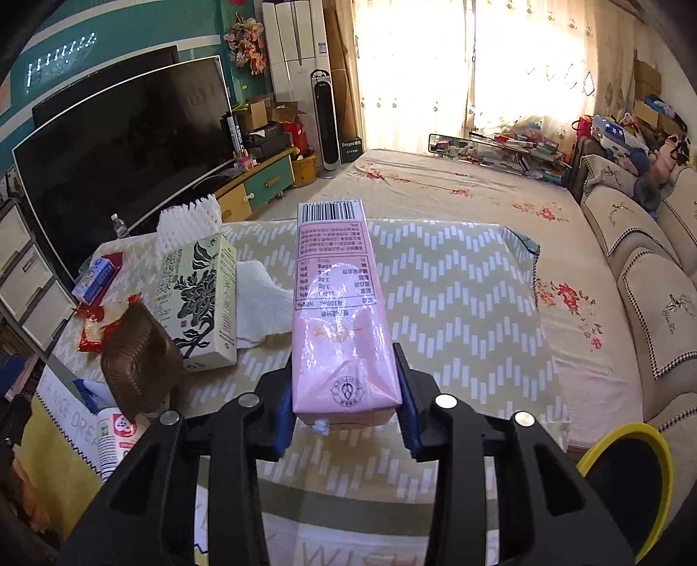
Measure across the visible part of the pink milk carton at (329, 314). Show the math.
Real span ≈ 3.7 cm
Endpoints: (293, 317), (384, 311)
Span in pixels = √((384 - 293)² + (317 - 311)²) = 91 px
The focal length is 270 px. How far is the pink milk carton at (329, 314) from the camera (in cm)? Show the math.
Distance = focal length · real span / span in pixels = 270 · 3.7 / 91 = 11.0 cm
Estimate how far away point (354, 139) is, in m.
2.291
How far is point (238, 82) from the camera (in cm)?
158.6
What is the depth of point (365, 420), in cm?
9.5
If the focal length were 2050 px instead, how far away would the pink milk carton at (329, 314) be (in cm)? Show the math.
Distance = focal length · real span / span in pixels = 2050 · 3.7 / 91 = 83.4 cm
